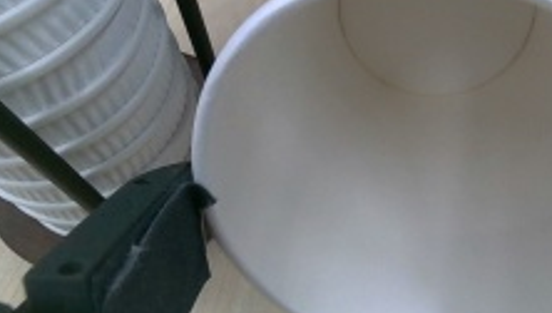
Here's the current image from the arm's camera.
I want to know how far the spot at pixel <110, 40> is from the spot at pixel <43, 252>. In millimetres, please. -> About 105 millimetres
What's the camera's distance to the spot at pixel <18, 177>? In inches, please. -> About 6.6 inches
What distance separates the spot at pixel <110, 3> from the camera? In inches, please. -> About 5.6 inches
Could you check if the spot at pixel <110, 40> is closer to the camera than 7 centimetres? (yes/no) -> No
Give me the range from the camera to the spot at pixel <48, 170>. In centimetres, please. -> About 15.1 centimetres
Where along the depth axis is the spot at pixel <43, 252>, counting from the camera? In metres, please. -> About 0.216 metres
